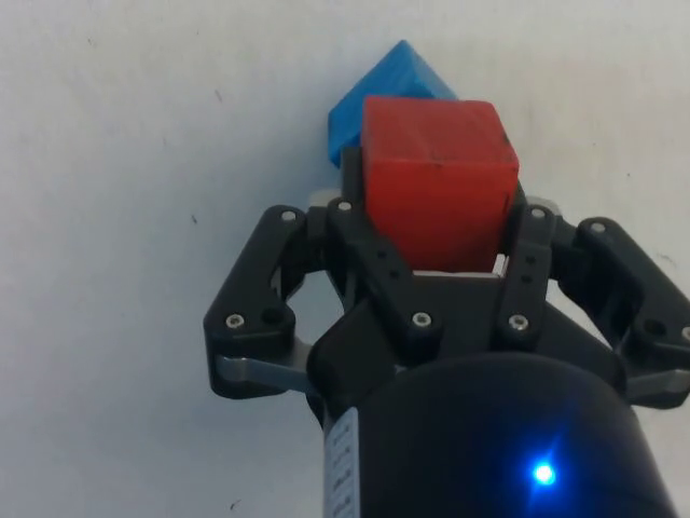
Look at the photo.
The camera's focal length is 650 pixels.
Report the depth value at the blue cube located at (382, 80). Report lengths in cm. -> approximately 27.5 cm
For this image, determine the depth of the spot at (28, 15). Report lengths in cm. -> approximately 28.4 cm
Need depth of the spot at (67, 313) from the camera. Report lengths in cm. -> approximately 37.8 cm
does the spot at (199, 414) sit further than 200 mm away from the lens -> yes
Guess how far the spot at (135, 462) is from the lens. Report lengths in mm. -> approximately 457 mm
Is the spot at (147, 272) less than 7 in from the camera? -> no
